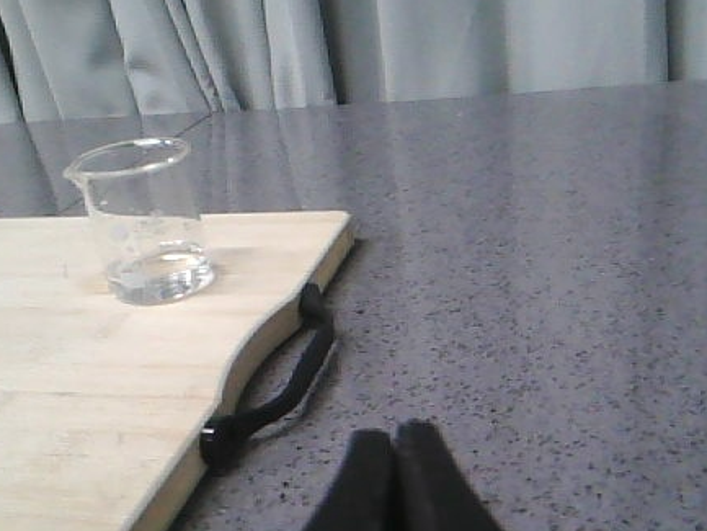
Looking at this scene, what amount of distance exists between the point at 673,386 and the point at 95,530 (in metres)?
0.188

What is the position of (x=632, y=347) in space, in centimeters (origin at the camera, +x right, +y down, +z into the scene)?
(10.5, 3.1, 29.7)

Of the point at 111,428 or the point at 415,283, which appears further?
the point at 415,283

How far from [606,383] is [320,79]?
0.523m

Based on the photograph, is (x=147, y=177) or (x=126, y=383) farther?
(x=147, y=177)

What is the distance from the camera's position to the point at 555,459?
0.244m

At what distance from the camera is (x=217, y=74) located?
753 mm

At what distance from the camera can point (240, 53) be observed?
2.493ft

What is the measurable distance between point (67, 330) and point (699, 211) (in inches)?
12.17

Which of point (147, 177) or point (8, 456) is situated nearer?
point (8, 456)

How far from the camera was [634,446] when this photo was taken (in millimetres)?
245

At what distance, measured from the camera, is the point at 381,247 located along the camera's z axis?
0.418 meters

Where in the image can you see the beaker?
(141, 219)

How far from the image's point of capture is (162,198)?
329 mm

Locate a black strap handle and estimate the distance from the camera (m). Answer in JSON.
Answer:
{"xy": [297, 381], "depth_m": 0.283}

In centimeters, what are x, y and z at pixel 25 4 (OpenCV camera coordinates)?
(-30.3, -24.2, 76.7)

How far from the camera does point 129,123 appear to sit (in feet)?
2.527

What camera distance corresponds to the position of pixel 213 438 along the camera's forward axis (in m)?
0.255
